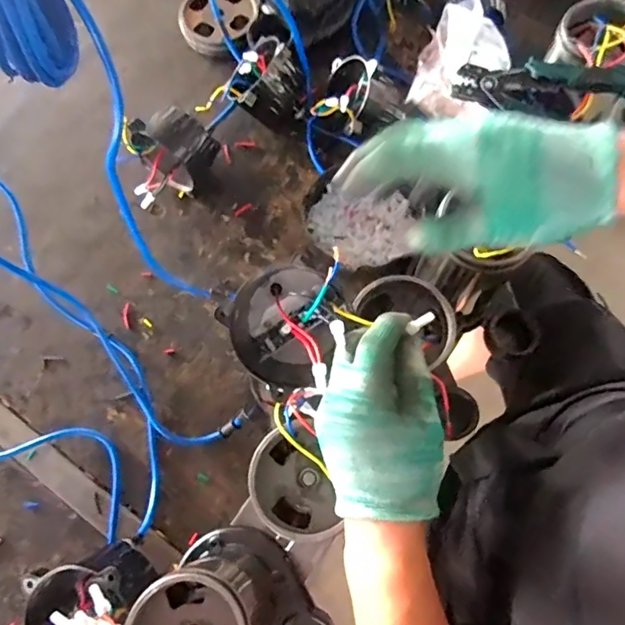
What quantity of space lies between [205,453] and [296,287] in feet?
0.804

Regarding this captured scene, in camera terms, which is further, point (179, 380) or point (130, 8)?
point (130, 8)

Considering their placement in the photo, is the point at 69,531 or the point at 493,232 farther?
the point at 69,531

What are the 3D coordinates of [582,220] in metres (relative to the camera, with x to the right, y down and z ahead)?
(0.154, -0.053, 0.284)

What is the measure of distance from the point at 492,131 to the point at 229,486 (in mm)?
440

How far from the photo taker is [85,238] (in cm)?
64.6

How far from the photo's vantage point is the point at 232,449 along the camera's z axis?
21.90 inches

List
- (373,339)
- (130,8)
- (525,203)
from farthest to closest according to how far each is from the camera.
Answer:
(130,8) → (373,339) → (525,203)

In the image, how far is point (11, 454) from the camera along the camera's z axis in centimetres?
56.1

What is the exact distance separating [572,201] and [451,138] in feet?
0.252

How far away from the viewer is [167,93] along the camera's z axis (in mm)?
722

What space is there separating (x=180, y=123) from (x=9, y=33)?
11.14 inches

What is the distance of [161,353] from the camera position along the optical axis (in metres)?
0.599

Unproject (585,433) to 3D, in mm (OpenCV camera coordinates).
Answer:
(199, 88, 363)

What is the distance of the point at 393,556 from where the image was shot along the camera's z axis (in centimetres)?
30.9

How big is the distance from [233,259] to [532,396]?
388mm

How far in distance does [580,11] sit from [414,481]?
51.9 cm

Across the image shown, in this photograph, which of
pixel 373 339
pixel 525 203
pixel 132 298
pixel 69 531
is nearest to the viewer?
pixel 525 203

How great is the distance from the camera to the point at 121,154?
64.3cm

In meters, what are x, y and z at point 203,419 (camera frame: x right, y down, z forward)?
(-0.123, 0.120, 0.561)

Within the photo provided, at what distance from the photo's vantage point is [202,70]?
29.33 inches

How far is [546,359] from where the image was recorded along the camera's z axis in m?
0.558

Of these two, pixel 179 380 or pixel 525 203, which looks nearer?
pixel 525 203
